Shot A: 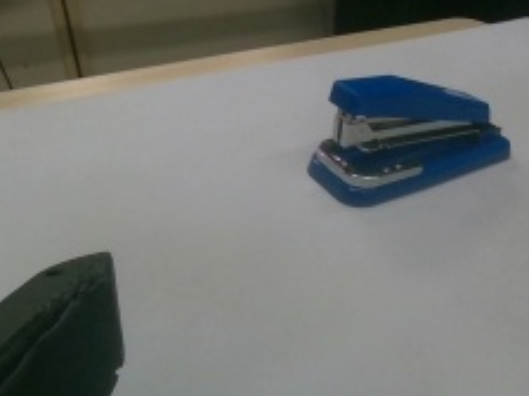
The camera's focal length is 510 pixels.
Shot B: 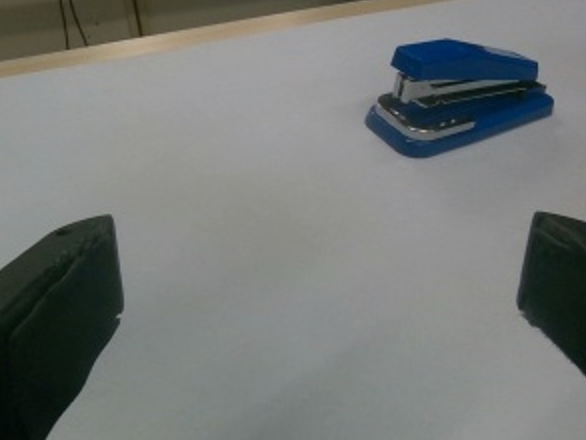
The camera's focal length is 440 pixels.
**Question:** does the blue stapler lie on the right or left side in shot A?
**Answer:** right

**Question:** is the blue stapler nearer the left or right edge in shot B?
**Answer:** right

